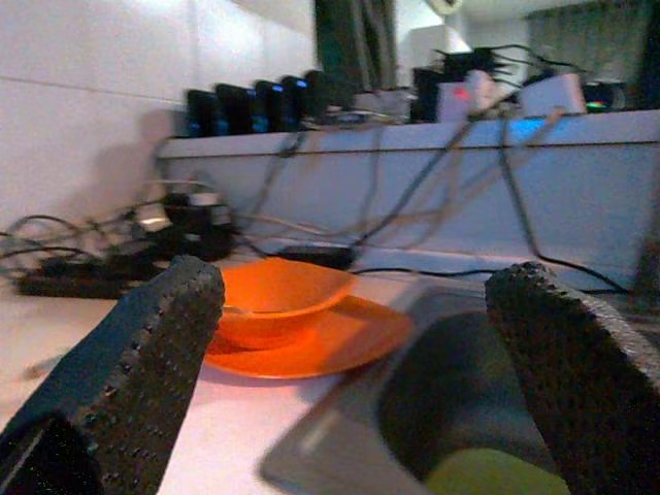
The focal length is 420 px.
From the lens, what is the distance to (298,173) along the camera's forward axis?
0.741 meters

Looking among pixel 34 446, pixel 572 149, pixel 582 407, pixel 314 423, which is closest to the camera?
pixel 34 446

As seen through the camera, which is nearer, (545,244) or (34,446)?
(34,446)

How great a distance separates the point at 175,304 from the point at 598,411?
0.243 ft

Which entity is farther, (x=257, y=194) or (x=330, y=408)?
(x=257, y=194)

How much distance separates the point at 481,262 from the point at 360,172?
23.4 centimetres

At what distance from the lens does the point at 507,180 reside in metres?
0.563

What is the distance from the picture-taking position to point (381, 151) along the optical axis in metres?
0.645

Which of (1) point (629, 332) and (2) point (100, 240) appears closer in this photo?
(1) point (629, 332)

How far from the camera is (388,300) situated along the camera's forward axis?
0.569 metres

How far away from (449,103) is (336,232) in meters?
0.277

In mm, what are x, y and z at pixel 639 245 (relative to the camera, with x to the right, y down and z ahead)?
(363, 2, 479)

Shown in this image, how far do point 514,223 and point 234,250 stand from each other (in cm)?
51.6

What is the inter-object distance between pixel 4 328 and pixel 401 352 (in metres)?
0.497

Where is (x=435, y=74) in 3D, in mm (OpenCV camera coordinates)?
(169, -269, 653)

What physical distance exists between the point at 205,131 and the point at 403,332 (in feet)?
2.210

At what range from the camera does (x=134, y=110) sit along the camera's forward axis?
855 mm

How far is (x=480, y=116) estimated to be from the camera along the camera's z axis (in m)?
0.571

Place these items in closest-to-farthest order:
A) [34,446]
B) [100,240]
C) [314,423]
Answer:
1. [34,446]
2. [314,423]
3. [100,240]

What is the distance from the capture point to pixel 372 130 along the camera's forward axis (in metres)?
0.638

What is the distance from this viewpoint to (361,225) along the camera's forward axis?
69.6cm

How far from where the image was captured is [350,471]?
0.267 meters

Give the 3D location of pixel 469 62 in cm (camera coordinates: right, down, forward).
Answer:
(21.1, -27.3, 61.6)
